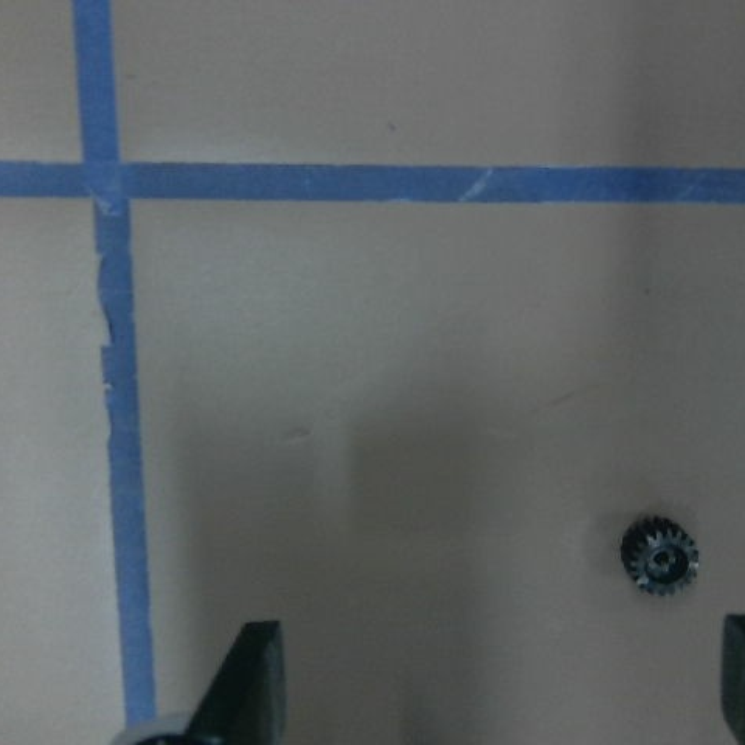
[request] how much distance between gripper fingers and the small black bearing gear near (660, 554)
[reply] 8.3 centimeters in a straight line.
